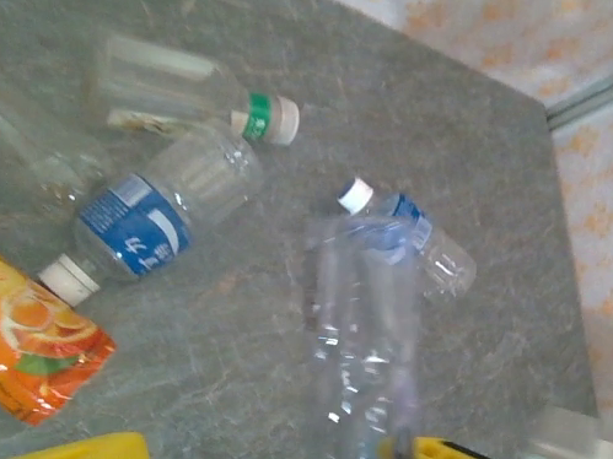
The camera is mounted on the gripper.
On the horizontal axis of the image, the gripper is positioned relative to the white ribbed cap near 358,192 on the right.
Looking at the image, the white-capped bottle near 449,265 is positioned relative to the white ribbed cap near 358,192 in this vertical direction: down.
Best lateral move for the gripper to line up with the white-capped bottle near 449,265: right.
